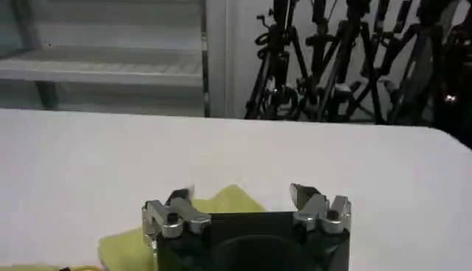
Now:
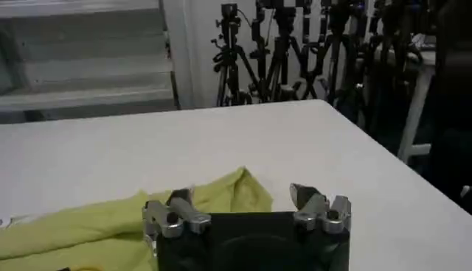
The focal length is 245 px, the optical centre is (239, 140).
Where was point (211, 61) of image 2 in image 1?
[252, 43]
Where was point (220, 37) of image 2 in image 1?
[270, 13]
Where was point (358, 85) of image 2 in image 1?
[448, 97]
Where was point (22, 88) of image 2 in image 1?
[34, 51]
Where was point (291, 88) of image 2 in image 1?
[348, 89]
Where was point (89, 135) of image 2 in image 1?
[68, 149]
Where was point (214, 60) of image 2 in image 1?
[257, 42]
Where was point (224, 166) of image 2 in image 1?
out of view
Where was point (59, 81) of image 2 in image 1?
[75, 48]
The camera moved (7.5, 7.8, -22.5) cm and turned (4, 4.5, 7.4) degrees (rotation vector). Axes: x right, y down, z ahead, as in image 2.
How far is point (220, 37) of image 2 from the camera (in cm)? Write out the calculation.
Same point in image 1: (270, 13)
Lens distortion: small
Corrected for the turn = (270, 13) rotated by (-4, -4.5, -7.4) degrees = (235, 33)
Disparity in x = 235 - 220 = 15 px
Pixels from centre = 235 - 239 = -4 px
Depth = (focal length * move right - pixels from centre * move ahead) / disparity = (245 * 7.5 - (-4) * (-22.5)) / 15 = (1837.5 - 90) / 15 = 1747.5 / 15 = 116.5 cm
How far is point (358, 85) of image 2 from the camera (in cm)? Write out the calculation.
Same point in image 1: (448, 97)
Lens distortion: small
Corrected for the turn = (448, 97) rotated by (-4, -4.5, -7.4) degrees = (409, 93)
Disparity in x = 409 - 358 = 51 px
Pixels from centre = 409 - 239 = 170 px
Depth = (focal length * move right - pixels from centre * move ahead) / disparity = (245 * 7.5 - 170 * (-22.5)) / 51 = (1837.5 - (-3825)) / 51 = 5662.5 / 51 = 111.0 cm
